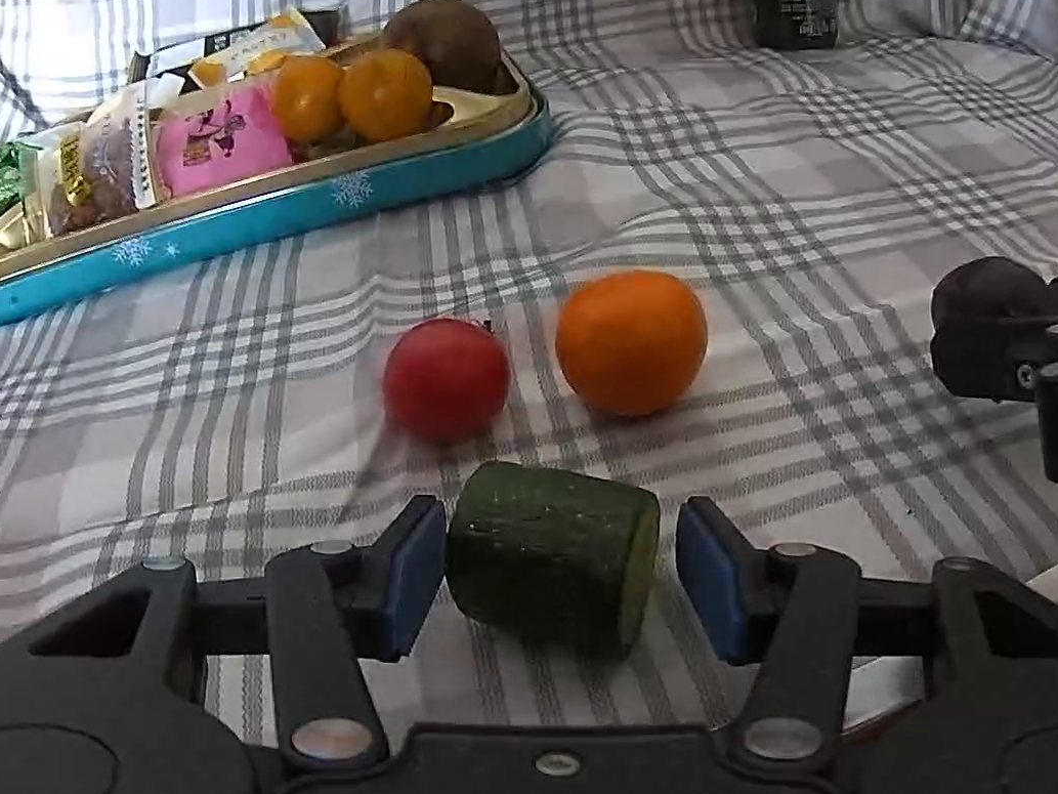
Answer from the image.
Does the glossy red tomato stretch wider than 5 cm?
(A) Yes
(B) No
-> B
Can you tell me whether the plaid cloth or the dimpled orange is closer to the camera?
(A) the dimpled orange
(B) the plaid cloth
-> A
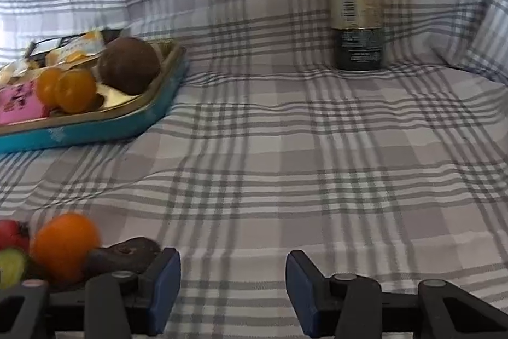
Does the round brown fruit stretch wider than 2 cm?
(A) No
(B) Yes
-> B
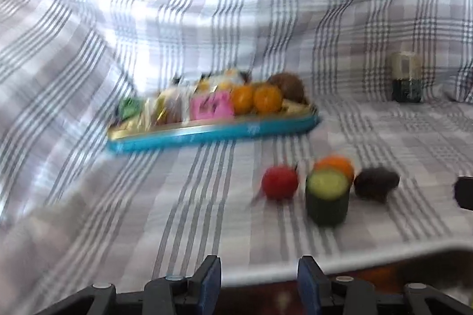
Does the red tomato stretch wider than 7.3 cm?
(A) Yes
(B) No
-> B
